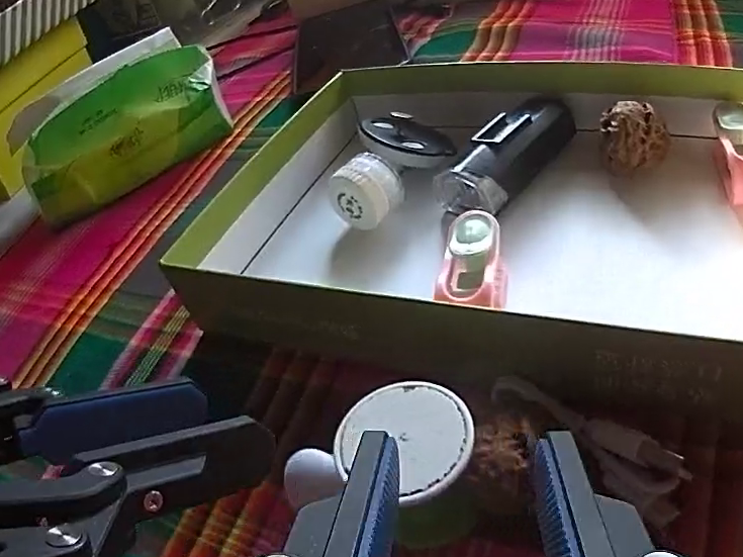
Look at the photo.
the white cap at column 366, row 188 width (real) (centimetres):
3
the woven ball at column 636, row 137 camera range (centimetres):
22
